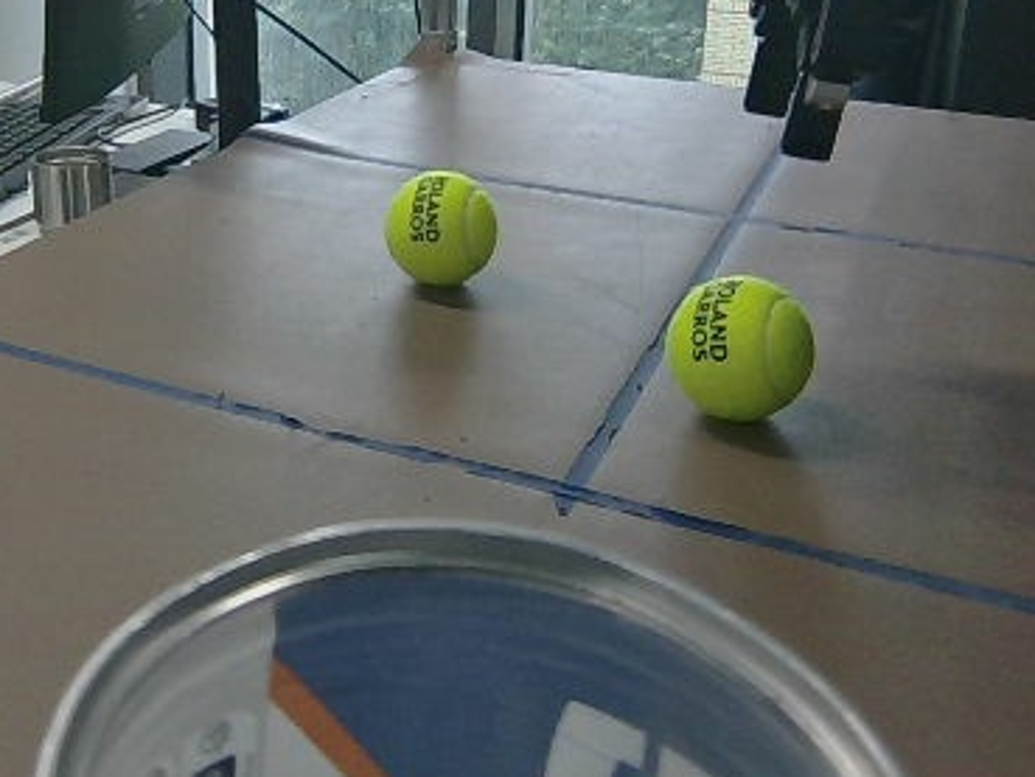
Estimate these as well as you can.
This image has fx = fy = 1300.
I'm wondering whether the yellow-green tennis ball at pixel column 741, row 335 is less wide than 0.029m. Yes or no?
no

